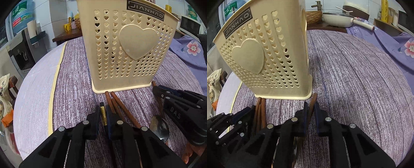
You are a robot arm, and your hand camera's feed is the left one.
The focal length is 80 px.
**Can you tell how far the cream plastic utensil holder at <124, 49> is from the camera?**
about 84 millimetres

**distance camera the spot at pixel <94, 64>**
about 98 millimetres

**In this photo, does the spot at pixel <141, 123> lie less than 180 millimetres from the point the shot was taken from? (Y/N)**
Y

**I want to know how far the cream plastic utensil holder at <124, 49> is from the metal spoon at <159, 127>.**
about 133 millimetres

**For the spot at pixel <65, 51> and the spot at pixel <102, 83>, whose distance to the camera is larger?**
the spot at pixel <65, 51>

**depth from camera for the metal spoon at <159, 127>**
about 95 millimetres

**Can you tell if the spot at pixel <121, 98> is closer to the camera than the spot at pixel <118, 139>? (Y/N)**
N

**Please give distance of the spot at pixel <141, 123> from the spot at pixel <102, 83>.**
about 92 millimetres

